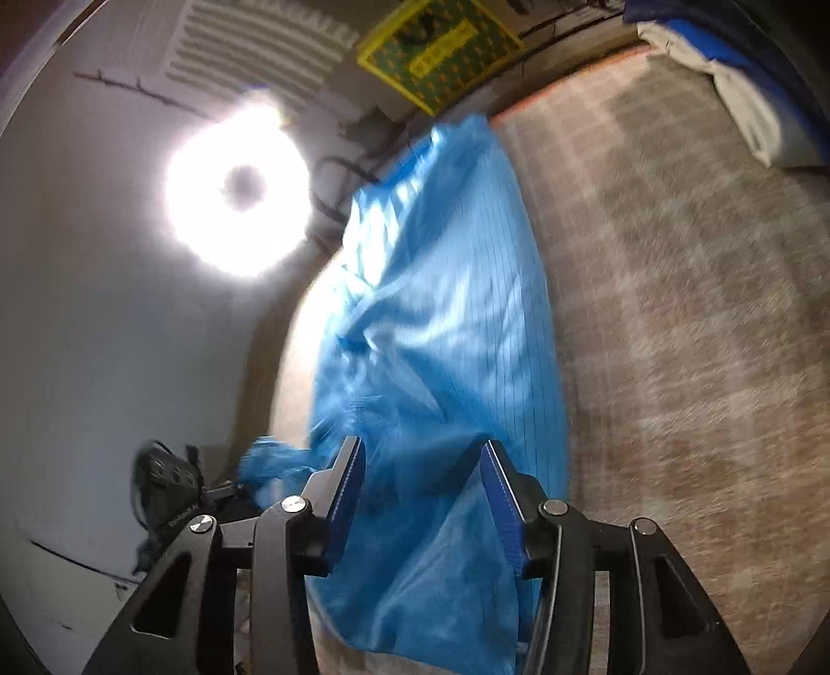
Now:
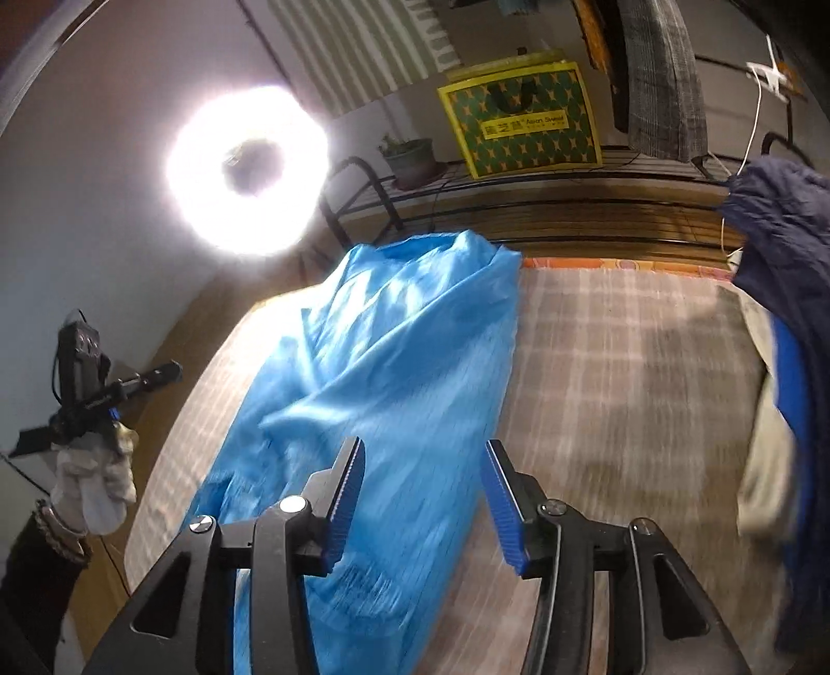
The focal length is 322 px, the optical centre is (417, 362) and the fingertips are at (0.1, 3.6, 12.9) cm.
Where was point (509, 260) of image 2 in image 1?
[474, 119]
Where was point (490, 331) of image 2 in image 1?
[483, 163]
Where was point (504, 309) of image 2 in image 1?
[485, 146]
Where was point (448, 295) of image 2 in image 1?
[440, 159]
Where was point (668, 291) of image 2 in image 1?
[609, 75]
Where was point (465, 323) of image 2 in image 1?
[460, 168]
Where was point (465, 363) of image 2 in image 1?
[474, 191]
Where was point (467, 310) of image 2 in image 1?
[458, 159]
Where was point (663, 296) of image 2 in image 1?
[606, 80]
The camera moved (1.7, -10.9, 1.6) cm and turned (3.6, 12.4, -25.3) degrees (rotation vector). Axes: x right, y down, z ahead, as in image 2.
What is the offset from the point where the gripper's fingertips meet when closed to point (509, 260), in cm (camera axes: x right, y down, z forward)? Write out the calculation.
Same point in image 1: (474, 119)
Lens distortion: too large to triangulate
Depth ≈ 28.7 cm
Right of the camera ≈ 8.8 cm
Down from the camera ≈ -9.7 cm
Offset = (right, down, depth) - fingertips = (8.8, -9.7, 28.7) - (0.1, 3.6, 12.9) = (8.7, -13.3, 15.8) cm
Between the fingers? no
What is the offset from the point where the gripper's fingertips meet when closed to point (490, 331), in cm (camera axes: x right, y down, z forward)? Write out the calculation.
Same point in image 1: (483, 163)
Lens distortion: too large to triangulate
Depth ≈ 25.7 cm
Right of the camera = (x - centre x) * depth / focal length = (490 - 417) * 25.7 / 322 = 5.8 cm
Down from the camera = (y - centre y) * depth / focal length = (331 - 362) * 25.7 / 322 = -2.5 cm
Offset = (right, down, depth) - fingertips = (5.8, -2.5, 25.7) - (0.1, 3.6, 12.9) = (5.7, -6.1, 12.8) cm
Between the fingers? no
